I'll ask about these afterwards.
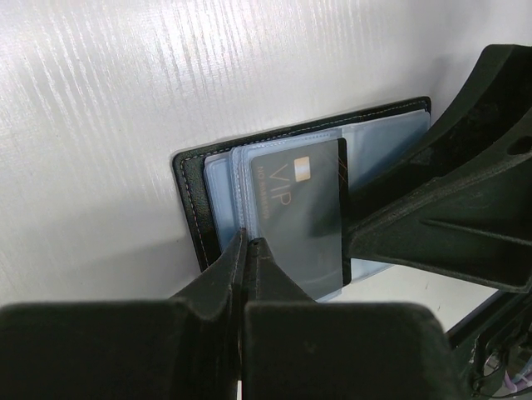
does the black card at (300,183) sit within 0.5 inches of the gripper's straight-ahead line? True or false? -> false
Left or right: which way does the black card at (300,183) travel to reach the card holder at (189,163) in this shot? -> left
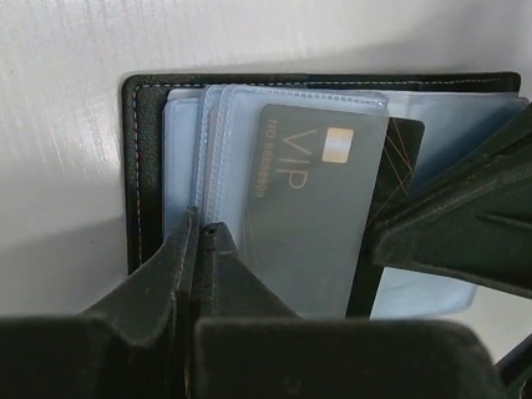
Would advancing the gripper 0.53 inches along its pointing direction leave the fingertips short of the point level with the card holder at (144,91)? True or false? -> true
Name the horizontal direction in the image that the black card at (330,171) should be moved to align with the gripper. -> left
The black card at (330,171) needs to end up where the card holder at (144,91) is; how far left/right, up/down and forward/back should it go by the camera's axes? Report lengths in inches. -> left: 2.2 inches, up: 0.9 inches, back: 0.6 inches
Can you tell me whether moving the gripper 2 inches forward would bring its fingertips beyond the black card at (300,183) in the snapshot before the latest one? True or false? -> true
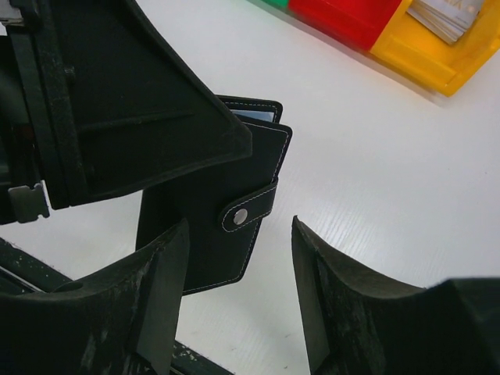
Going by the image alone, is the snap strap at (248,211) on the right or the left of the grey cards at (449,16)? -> left
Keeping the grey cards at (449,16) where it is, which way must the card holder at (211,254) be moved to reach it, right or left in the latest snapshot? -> right
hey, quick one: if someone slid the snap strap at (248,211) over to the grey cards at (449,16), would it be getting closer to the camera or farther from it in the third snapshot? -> farther
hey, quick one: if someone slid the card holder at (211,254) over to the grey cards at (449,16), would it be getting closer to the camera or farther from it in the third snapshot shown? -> farther
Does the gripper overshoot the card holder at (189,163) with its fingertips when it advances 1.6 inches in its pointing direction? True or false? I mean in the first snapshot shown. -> true
